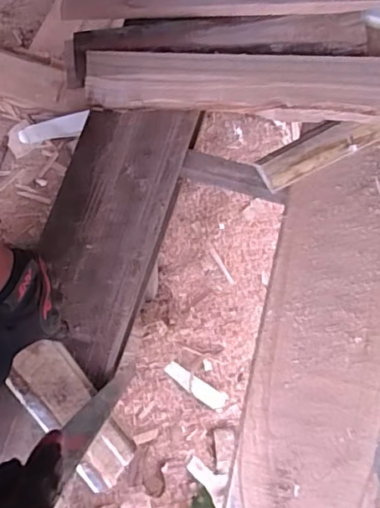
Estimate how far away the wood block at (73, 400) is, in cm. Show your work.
Edge pixels: (30, 346), (111, 488)
Actual size ≈ 20.0 cm
Size in pixels = sqrt((111 - 30)^2 + (488 - 346)^2) = 163 px
Focal length ≈ 530 px
Distance from the camera = focal length * actual size / size in pixels = 530 * 20.0 / 163 = 65.0 cm
